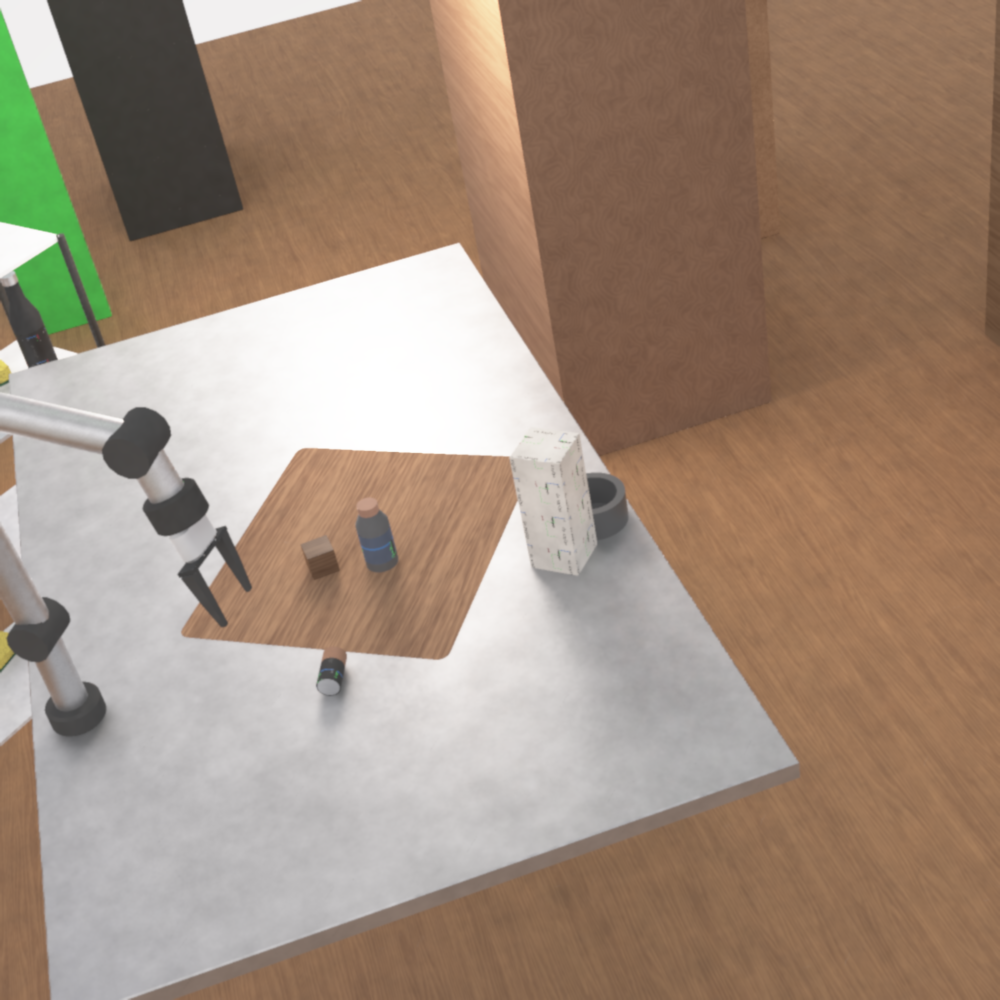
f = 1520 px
* **3D dist the block near (x=320, y=557) to the battery near (x=331, y=671):** 0.8 feet.
* **depth to the bottle near (x=375, y=536):** 7.1 feet.
* **farthest of the surface at (x=40, y=954) and the block near (x=320, y=557):** The surface at (x=40, y=954).
